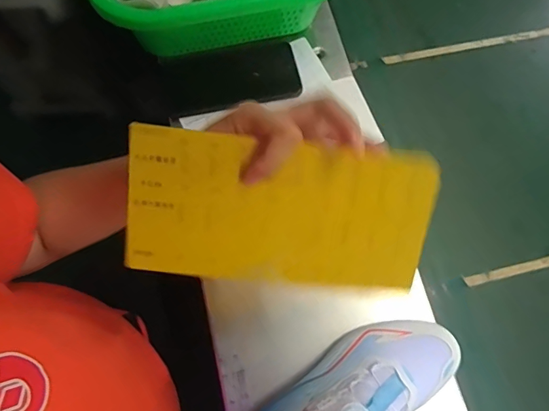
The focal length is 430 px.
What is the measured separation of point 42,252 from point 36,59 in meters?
1.078

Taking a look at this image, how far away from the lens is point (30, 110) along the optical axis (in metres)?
1.416

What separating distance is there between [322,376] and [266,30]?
40.0 centimetres

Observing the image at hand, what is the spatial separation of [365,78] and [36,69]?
1107 millimetres

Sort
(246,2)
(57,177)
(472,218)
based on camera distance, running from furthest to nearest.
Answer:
(472,218) → (246,2) → (57,177)

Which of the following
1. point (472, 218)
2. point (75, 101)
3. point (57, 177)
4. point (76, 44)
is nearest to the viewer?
point (57, 177)

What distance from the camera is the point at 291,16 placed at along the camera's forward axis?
51.3 cm

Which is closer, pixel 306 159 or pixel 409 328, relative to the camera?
pixel 306 159

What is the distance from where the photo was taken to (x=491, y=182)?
0.564 m

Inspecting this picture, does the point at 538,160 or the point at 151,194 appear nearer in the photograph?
the point at 151,194

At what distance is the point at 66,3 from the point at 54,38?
0.357 ft

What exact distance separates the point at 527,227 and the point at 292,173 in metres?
0.407

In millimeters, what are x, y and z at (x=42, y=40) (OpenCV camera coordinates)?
(-673, -479, 1257)

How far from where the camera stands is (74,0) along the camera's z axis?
47.53 inches

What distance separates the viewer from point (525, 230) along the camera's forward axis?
538 millimetres

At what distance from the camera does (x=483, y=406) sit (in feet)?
1.648

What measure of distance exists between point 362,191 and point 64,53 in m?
1.295

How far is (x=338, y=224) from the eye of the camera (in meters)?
0.283

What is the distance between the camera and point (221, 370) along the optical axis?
437mm

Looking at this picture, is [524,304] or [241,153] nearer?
[241,153]

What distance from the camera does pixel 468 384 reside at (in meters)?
0.508

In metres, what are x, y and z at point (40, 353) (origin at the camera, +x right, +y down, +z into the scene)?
(-0.155, 0.098, 0.288)

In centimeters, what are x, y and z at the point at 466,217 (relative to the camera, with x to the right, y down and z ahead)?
(24.3, 1.5, 55.0)
